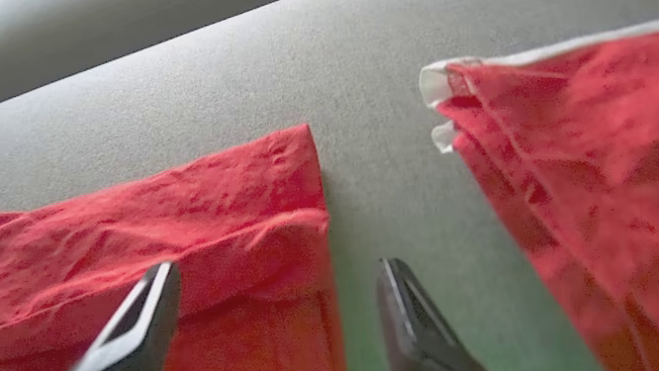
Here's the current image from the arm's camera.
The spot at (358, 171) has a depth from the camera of 8 in.
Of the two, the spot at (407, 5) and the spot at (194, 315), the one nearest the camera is the spot at (194, 315).
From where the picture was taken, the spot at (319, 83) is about 10 in away.
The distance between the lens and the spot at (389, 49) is 10 in.
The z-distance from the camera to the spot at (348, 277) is 7 in.
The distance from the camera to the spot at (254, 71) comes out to 11 in.
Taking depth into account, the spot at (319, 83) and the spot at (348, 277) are 5 in apart.
